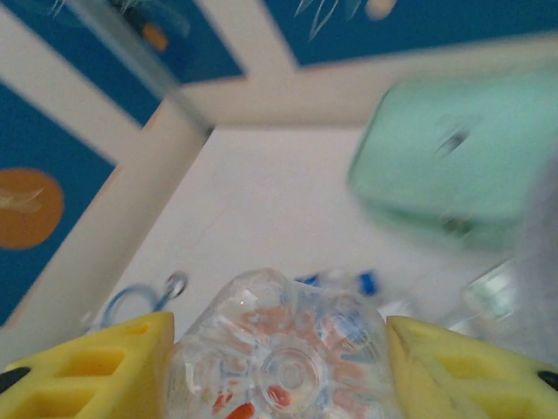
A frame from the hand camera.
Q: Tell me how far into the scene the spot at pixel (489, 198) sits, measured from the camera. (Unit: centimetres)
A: 38.1 centimetres.
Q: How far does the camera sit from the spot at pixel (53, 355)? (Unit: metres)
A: 0.069 metres.
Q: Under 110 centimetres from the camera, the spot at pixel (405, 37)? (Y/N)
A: Y.
